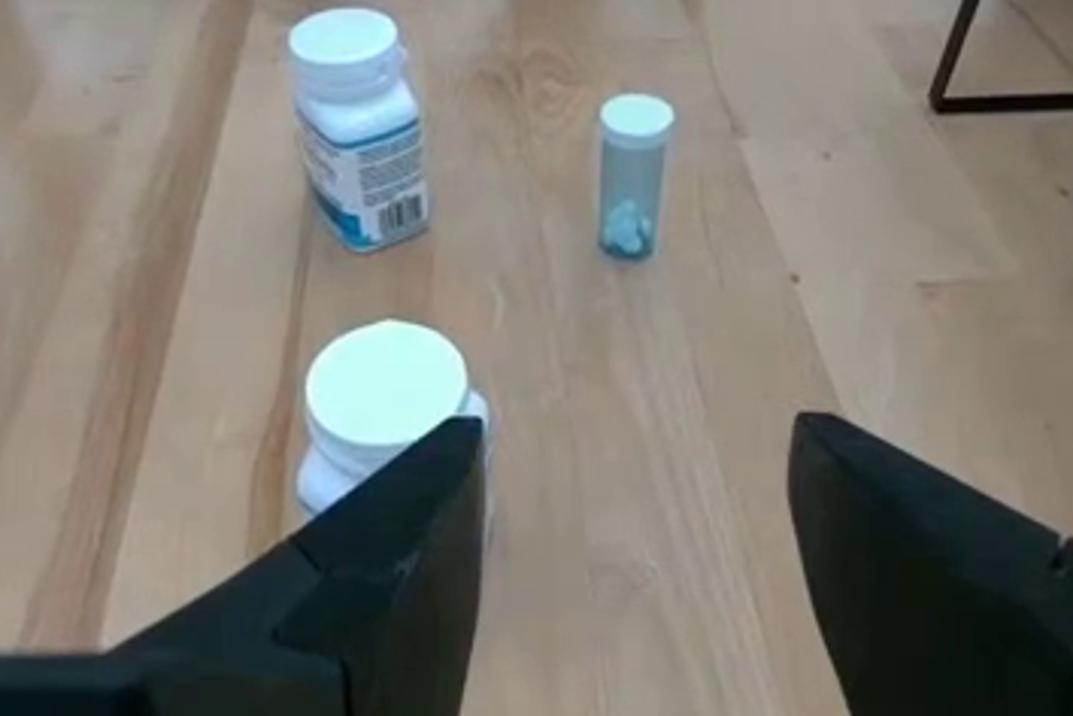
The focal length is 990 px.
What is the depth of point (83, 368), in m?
0.35
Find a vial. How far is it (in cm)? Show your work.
Position in the image: (631, 174)
Edge pixels: (636, 95), (636, 259)
Apparent span = 259 - 95 = 164 px
Real span ≈ 6.5 cm
Distance from the camera = focal length · real span / apparent span = 990 · 6.5 / 164 = 39.2 cm
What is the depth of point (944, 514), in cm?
7.9
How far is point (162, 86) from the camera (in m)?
0.48
